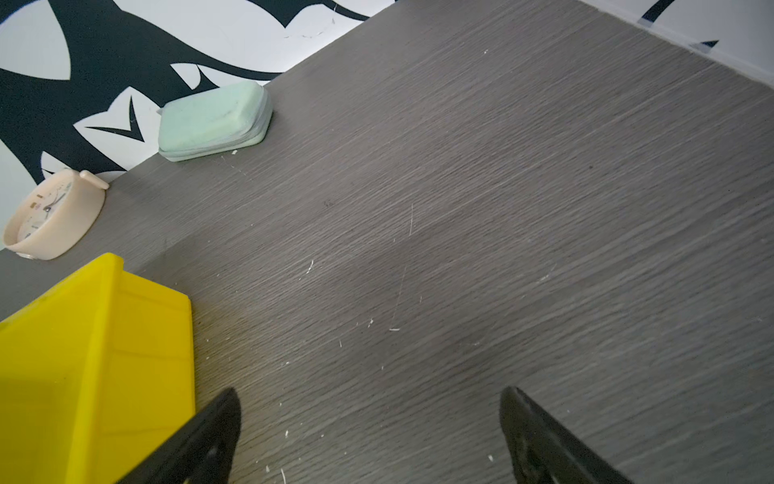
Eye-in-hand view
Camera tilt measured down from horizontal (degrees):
57
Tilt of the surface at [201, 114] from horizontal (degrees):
9
